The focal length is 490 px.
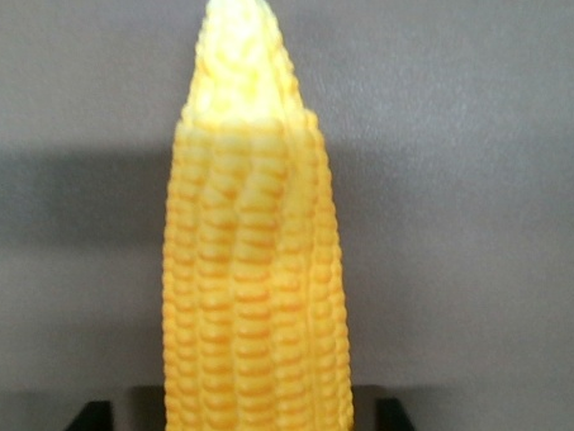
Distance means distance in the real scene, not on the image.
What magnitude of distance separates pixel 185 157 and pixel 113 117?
3.3cm

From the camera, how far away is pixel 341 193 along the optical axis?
140mm

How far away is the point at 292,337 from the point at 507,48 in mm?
97

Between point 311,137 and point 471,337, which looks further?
point 471,337

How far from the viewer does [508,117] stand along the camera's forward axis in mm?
138

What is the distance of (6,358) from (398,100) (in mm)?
138

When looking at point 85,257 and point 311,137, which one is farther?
point 85,257

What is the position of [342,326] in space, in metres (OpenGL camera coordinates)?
(0.014, -0.028, -0.125)

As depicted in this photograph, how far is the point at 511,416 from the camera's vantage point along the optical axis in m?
0.149

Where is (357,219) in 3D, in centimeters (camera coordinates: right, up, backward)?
(2.0, -0.1, -14.1)

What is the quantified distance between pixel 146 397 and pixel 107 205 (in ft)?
0.196

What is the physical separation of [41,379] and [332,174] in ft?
0.352

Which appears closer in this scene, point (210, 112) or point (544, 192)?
point (210, 112)

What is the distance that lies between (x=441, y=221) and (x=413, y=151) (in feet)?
0.071

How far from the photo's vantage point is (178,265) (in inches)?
4.63

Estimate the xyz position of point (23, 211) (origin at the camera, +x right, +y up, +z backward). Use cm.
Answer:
(-7.6, 0.1, -13.9)

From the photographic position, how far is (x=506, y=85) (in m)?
0.137

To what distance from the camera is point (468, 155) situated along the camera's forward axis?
0.139 meters

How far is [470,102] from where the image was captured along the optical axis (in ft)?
0.450

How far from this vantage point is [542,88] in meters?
0.137

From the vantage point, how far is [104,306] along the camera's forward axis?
0.143 metres
